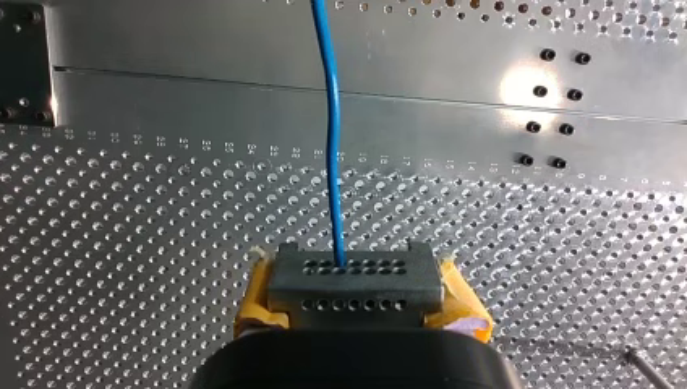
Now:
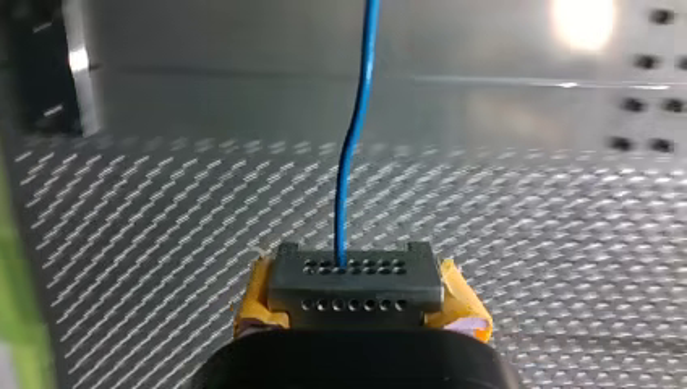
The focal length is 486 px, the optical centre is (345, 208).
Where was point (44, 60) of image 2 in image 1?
[27, 55]
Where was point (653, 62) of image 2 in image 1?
[545, 91]
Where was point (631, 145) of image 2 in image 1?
[533, 161]
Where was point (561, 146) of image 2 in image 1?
[476, 159]
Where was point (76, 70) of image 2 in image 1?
[55, 65]
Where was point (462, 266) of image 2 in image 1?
hidden
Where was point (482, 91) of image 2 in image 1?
[410, 107]
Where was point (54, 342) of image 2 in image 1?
out of view
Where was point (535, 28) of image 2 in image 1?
[453, 57]
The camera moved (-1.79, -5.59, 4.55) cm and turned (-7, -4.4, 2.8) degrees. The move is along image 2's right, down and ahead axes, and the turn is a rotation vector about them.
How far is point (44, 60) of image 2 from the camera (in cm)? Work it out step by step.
Same point in image 1: (27, 55)
Lens distortion: small
Corrected for the turn = (27, 55) rotated by (7, 4.4, -2.8) degrees = (57, 11)
Parallax in y = 11 - 60 = -49 px
Pixels from centre = 11 - 208 = -197 px
Depth = (focal length * move down - pixels from centre * move ahead) / parallax = (486 * (-5.59) - (-197) * 4.55) / (-49) = (-2716.74 - (-896.35)) / (-49) = -1820.39 / (-49) = 37.2 cm
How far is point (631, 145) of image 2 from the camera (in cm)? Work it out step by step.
Same point in image 1: (533, 161)
Lens distortion: small
Corrected for the turn = (533, 161) rotated by (7, 4.4, -2.8) degrees = (578, 87)
Parallax in y = 87 - 145 = -58 px
Pixels from centre = 87 - 208 = -121 px
Depth = (focal length * move down - pixels from centre * move ahead) / parallax = (486 * (-5.59) - (-121) * 4.55) / (-58) = (-2716.74 - (-550.55)) / (-58) = -2166.19 / (-58) = 37.3 cm
